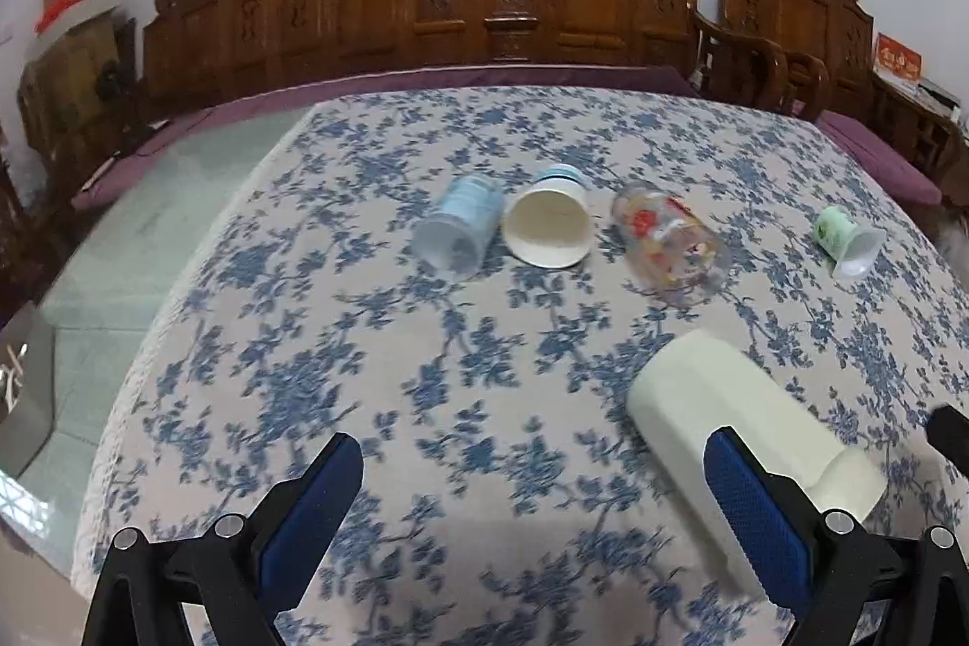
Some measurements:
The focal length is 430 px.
For someone facing the lens head-on, which arm, right or left, could reach the small green-and-white cup at pixel (847,241) without crossing their body?
left
In a depth visualization where nearer surfaces are drawn brighter, which would appear darker, the pale blue plastic cup at pixel (459,230) or the tall cream-coloured cup at pixel (720,384)?
the pale blue plastic cup
If the two vertical halves of the frame changed places, would the small green-and-white cup at pixel (847,241) be found to the left of the centre line?
yes
Which side of the frame should the arm head for if it wants to touch the tall cream-coloured cup at pixel (720,384): left or right?
right
Discarding the one that sits lower in the picture, which of the tall cream-coloured cup at pixel (720,384) or the pale blue plastic cup at pixel (459,230) is kept?
the pale blue plastic cup
In a NumPy image array indexed as img[row, col] with row 0 at the top, is the row index of the tall cream-coloured cup at pixel (720,384) smaller than that of the white paper cup at pixel (550,225)?
no
